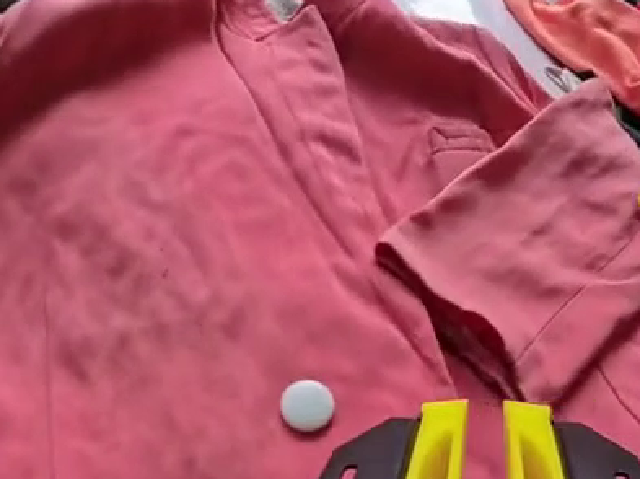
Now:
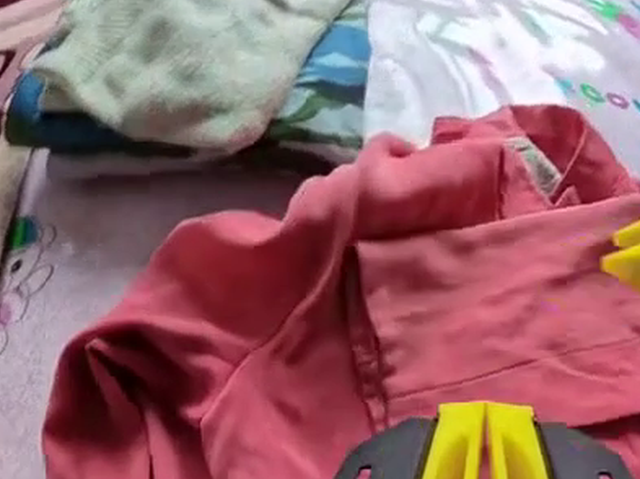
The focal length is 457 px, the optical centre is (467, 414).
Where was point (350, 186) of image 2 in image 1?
[24, 6]
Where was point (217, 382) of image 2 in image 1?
out of view
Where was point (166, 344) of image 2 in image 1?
out of view
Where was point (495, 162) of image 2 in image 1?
out of view
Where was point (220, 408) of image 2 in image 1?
out of view
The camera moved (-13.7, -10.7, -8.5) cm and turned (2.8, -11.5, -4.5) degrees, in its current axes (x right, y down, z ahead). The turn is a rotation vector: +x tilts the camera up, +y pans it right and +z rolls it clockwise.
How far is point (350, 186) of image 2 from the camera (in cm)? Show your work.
Match in image 1: (24, 6)
Lens distortion: too large to triangulate
Depth ≈ 25.4 cm
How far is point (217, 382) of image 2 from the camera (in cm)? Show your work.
Match in image 1: out of view, so can't triangulate
Depth ≈ 24.4 cm
